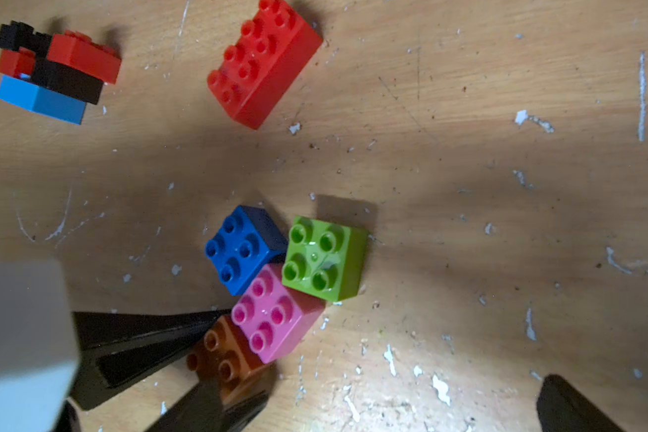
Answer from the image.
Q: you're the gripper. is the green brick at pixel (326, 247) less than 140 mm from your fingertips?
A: Yes.
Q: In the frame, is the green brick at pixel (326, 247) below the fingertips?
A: No.
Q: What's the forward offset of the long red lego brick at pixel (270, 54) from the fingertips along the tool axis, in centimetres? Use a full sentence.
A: The approach depth from the fingertips to the long red lego brick at pixel (270, 54) is about 12.9 cm.
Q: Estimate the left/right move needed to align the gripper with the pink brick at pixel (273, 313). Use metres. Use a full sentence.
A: The lateral move that lines the hand up with the pink brick at pixel (273, 313) is 0.045 m to the left.
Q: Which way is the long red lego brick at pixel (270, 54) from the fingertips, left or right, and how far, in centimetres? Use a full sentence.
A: The sideways correction needed to align the end effector with the long red lego brick at pixel (270, 54) is 5.4 cm to the left.
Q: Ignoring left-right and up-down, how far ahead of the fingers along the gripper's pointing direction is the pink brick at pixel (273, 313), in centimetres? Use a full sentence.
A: Projected onto the approach axis, the distance from the fingertips to the pink brick at pixel (273, 313) comes to 5.5 cm.
